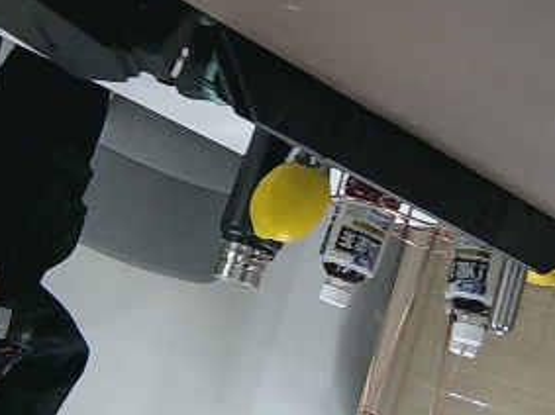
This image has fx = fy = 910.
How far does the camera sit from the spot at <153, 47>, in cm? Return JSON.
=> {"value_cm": 62}
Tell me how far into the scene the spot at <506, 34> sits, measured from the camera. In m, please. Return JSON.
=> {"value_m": 0.47}
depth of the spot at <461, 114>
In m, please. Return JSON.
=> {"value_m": 0.61}
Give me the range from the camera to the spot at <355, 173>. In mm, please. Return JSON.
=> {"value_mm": 671}
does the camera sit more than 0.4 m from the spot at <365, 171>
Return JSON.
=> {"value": true}
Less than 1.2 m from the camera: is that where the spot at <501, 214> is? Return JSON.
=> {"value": true}
